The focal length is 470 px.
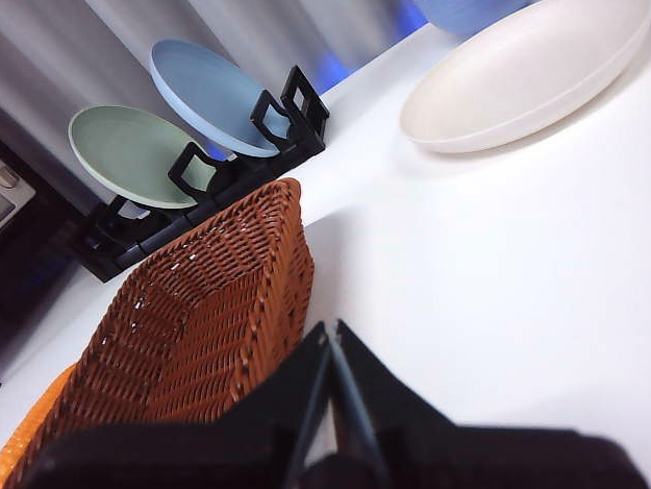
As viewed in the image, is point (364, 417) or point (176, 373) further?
point (176, 373)

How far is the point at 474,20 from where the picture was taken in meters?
0.500

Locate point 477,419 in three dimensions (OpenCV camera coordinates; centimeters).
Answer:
(6.9, 7.9, 21.3)

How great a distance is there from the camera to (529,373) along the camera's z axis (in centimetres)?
21.5

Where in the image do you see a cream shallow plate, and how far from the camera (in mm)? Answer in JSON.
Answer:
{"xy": [522, 71], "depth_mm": 420}

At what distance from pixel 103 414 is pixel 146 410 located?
0.104ft

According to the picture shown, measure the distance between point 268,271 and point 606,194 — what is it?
0.659ft

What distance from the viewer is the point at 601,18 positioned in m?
0.380

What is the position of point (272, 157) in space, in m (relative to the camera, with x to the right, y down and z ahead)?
(-0.066, -0.107, 0.581)

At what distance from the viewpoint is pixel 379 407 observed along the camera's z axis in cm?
8.4

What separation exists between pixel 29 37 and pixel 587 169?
841 mm

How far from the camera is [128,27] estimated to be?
2.369 ft

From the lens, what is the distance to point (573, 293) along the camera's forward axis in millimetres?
233

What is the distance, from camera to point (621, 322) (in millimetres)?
209

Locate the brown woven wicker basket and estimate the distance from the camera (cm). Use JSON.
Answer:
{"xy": [198, 318], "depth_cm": 41.9}

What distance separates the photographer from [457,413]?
22.1 cm

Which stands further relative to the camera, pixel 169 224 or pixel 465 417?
pixel 169 224
